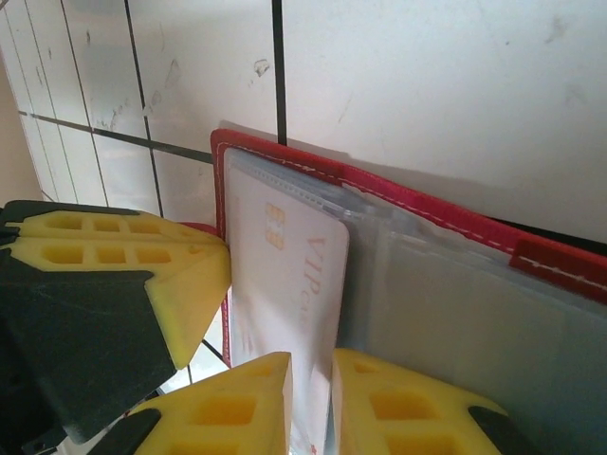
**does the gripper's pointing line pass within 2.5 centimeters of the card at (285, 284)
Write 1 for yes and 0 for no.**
1

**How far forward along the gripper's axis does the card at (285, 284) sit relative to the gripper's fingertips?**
Counting only the direction the gripper points, the card at (285, 284) is ahead of the jaw tips by 2.0 centimeters.

